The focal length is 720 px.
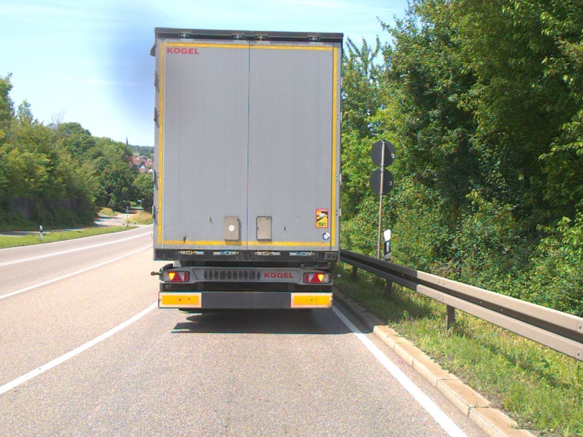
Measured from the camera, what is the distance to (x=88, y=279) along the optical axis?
18.2m

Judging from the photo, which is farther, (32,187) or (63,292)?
(32,187)

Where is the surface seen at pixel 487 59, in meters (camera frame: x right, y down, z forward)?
(3.61, -2.79, 13.32)

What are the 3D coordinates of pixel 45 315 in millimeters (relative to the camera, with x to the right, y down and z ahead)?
(-3885, 1468, 11274)

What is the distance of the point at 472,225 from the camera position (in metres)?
16.3

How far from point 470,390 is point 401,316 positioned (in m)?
4.54

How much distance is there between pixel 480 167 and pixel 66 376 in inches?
494

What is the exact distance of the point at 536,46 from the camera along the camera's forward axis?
11328 mm

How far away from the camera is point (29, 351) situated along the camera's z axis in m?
8.15

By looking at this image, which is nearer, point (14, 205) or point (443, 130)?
point (443, 130)

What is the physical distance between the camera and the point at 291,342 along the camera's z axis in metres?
9.19

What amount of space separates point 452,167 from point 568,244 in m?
6.72

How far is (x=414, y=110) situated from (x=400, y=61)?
8.83 feet

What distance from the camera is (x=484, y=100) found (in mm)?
15617

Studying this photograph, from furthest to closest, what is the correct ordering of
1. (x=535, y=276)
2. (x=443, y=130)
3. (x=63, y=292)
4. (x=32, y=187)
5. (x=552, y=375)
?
(x=32, y=187) > (x=443, y=130) > (x=63, y=292) > (x=535, y=276) > (x=552, y=375)

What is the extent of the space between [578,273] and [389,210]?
13.3m

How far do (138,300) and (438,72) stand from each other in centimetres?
817

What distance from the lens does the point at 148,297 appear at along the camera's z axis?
1413 cm

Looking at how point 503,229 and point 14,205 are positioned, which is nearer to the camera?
point 503,229

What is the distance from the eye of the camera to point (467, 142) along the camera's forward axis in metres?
17.1

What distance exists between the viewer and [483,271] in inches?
566

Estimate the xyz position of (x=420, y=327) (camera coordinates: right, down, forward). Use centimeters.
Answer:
(171, 138, 955)

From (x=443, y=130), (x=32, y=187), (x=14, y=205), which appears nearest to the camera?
(x=443, y=130)
